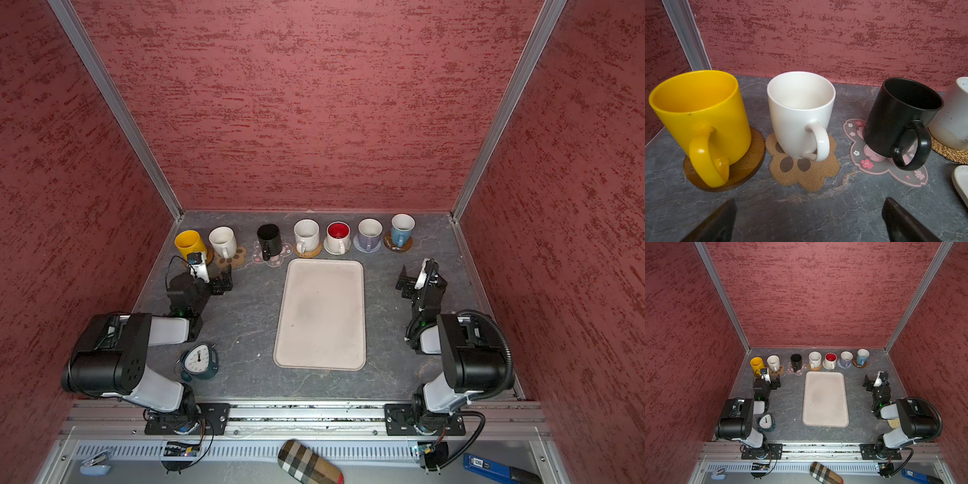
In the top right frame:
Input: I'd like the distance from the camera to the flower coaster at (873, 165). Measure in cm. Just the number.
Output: 23.5
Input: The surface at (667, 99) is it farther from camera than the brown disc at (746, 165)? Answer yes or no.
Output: No.
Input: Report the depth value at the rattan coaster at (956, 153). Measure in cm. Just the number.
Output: 25.9
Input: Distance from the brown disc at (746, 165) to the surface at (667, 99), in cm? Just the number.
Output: 11.5
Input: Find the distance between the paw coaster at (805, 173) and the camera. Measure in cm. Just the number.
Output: 21.4
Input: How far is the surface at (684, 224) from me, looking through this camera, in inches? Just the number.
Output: 6.7
